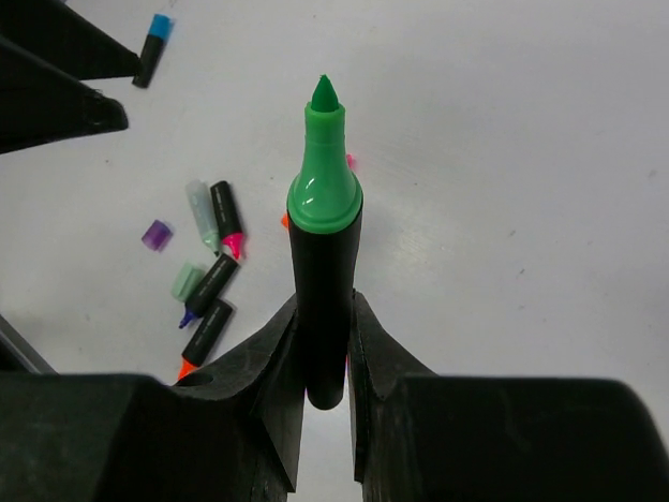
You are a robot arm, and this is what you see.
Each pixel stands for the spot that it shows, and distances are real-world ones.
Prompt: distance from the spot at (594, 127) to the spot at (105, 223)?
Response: 58.4 centimetres.

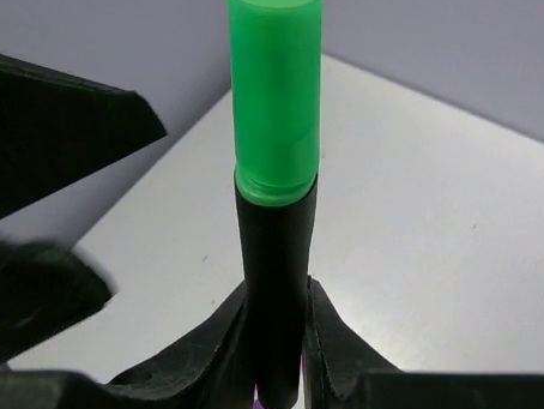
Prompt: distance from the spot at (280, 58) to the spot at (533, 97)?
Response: 56.9 centimetres.

